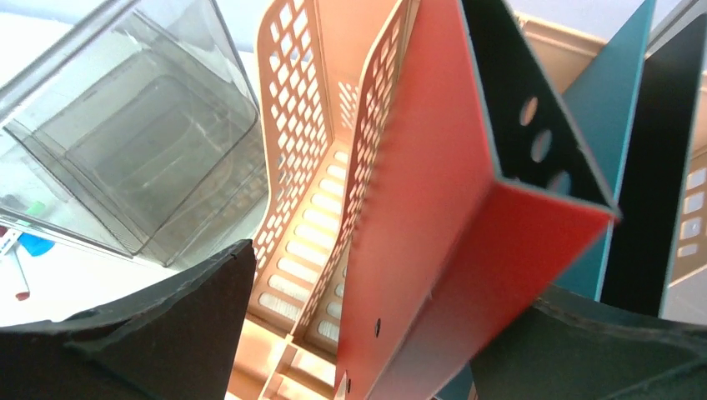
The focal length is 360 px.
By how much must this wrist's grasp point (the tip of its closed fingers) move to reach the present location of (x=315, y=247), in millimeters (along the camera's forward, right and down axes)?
(312, -48, 38)

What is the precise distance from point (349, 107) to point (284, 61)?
140 mm

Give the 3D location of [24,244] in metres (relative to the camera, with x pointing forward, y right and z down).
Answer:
(0.455, -0.421, 0.053)

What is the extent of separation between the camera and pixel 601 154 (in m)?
0.168

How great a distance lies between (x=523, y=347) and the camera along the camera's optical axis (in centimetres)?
8.4

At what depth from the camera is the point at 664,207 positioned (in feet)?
0.492

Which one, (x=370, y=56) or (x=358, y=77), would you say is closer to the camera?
(x=370, y=56)

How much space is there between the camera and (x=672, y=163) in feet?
0.516

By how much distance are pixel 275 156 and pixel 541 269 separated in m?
0.308

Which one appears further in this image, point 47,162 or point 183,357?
point 47,162

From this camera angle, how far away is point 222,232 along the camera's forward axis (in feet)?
1.311

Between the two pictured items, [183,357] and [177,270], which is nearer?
[183,357]

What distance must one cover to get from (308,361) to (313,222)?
0.168 metres

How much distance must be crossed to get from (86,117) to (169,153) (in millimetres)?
98

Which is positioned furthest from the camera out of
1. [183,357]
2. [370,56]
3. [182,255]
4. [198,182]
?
[182,255]

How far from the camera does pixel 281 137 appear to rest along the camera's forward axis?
352 millimetres

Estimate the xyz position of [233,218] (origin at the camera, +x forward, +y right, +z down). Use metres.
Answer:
(0.402, -0.135, 0.017)

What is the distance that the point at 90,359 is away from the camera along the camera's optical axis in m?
0.057

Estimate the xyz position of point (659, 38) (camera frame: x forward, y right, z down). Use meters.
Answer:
(0.385, 0.329, -0.178)

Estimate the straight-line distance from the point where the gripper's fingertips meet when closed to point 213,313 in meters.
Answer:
0.061

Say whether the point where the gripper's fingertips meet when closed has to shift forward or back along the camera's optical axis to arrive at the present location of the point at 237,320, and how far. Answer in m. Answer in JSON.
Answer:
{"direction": "back", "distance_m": 0.024}

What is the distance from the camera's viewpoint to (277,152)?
0.347 metres

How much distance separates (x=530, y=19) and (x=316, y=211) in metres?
0.323

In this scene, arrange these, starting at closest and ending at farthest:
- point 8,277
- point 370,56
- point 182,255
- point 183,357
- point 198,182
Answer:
point 183,357 → point 370,56 → point 198,182 → point 182,255 → point 8,277

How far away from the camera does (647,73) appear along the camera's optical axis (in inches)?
8.14

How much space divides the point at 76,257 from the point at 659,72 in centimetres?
60.8

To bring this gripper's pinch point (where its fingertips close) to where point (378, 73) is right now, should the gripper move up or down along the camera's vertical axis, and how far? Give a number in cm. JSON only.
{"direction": "up", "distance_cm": 10.5}
